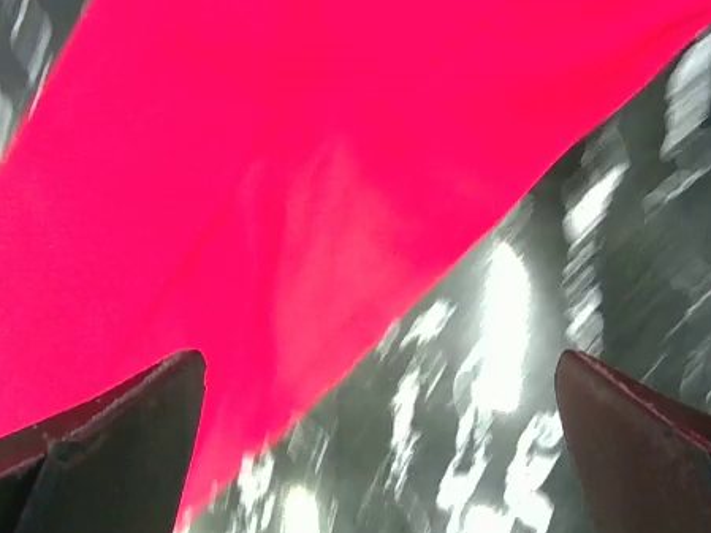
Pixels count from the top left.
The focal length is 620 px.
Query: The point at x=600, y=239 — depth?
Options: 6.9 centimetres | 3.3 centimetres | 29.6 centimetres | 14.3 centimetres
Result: 29.6 centimetres
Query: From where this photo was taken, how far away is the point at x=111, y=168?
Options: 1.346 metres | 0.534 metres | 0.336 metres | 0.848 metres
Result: 0.336 metres
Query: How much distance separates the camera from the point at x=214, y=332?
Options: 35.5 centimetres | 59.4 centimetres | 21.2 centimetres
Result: 35.5 centimetres
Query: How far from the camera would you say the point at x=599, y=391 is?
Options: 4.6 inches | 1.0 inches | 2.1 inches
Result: 4.6 inches
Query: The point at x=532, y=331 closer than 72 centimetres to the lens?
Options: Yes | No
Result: Yes
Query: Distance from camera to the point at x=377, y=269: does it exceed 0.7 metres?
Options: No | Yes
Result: No
